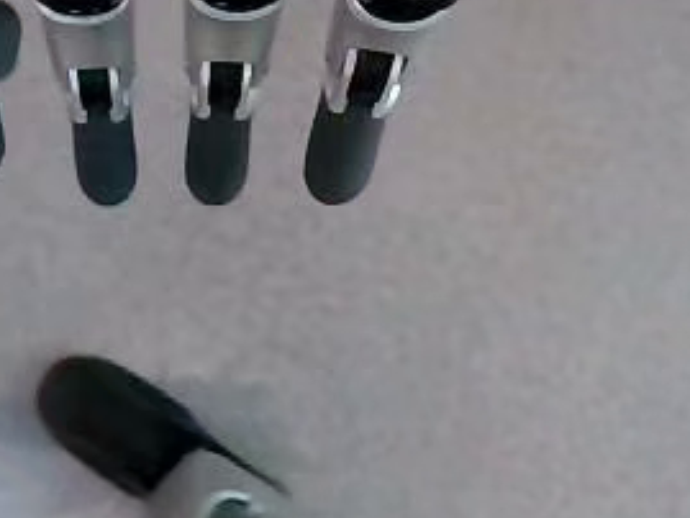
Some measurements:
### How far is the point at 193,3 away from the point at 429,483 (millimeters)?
about 490mm

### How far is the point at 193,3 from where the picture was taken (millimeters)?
about 159mm

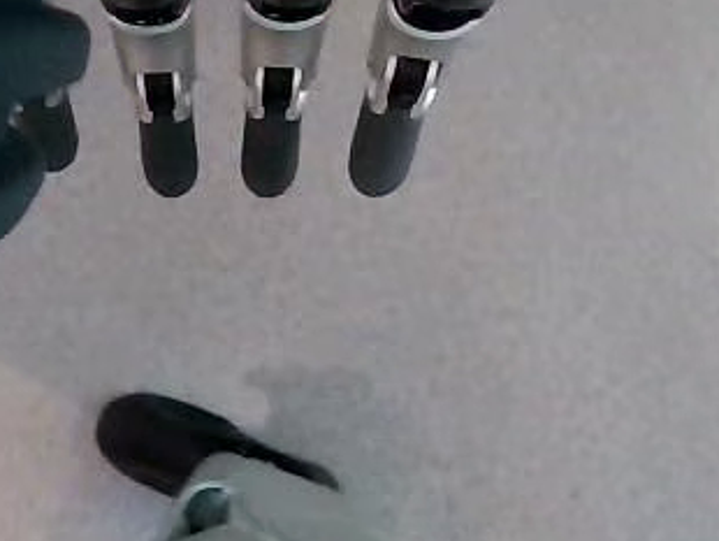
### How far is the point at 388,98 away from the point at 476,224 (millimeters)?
about 483mm

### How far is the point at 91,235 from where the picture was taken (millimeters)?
about 596mm

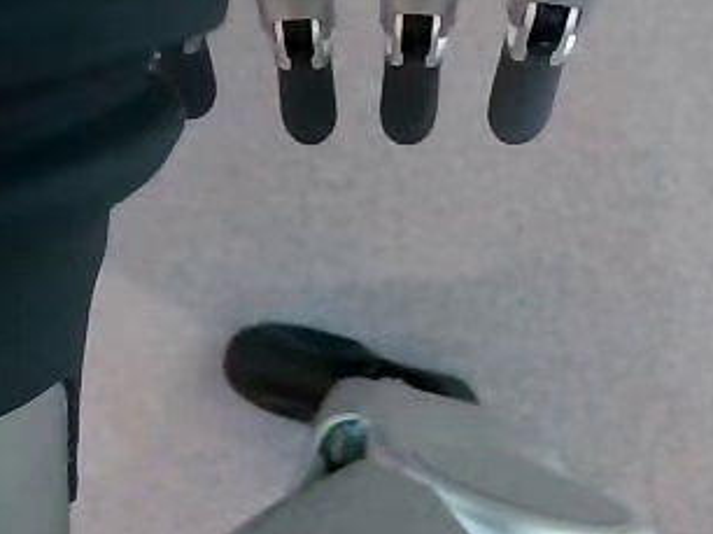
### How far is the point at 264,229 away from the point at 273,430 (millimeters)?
about 164mm

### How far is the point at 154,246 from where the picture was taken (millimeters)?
about 609mm

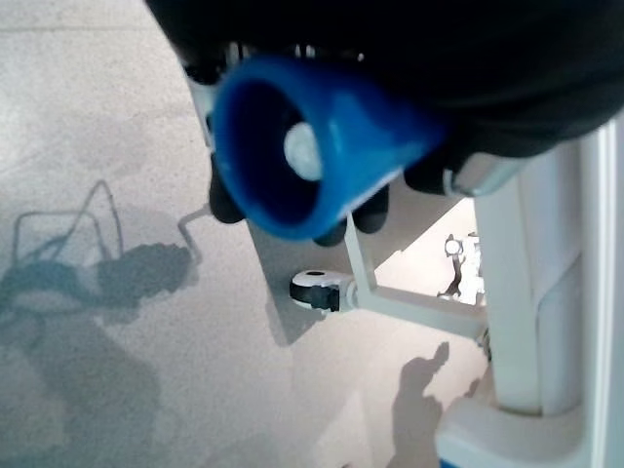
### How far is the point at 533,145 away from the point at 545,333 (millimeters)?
about 265mm

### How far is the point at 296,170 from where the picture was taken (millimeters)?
about 89mm

